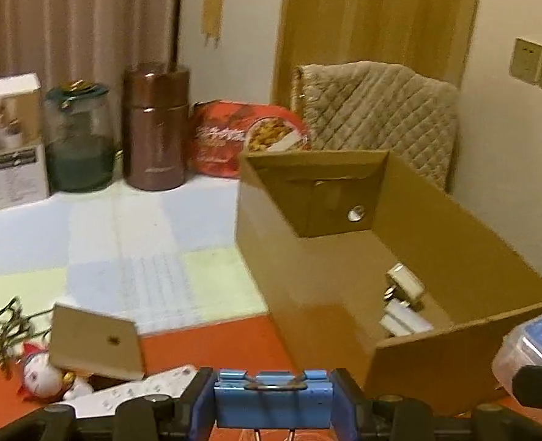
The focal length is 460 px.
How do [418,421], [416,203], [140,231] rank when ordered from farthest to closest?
[140,231] → [416,203] → [418,421]

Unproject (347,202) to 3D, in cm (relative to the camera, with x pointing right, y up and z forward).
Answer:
(10.6, 2.6, 63.4)

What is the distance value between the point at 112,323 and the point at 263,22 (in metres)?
0.68

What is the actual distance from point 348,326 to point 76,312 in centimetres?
26.6

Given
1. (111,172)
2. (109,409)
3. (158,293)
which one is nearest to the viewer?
(109,409)

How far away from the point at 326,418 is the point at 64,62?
61.23 inches

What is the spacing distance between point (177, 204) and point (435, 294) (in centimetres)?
39.5

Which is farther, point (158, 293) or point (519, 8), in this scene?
point (519, 8)

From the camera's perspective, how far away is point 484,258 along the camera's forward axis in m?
0.45

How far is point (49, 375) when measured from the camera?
0.34 meters

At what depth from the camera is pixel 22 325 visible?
414 millimetres

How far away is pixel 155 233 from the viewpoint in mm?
614

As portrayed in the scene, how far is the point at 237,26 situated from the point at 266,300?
732mm

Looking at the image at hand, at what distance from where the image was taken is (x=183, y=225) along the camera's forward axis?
2.098 feet

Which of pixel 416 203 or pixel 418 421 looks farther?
pixel 416 203

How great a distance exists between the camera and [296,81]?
2.794ft

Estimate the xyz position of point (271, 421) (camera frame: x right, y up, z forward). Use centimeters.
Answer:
(0.0, -5.8, 12.5)

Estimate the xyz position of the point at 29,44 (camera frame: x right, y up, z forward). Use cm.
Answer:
(-79.4, 60.3, 129.4)

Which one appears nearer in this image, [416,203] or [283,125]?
[416,203]

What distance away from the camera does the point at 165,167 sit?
2.340 ft

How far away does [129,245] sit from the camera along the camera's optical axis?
1.914 feet

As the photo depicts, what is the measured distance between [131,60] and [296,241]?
136.0cm

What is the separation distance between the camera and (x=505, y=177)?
965mm
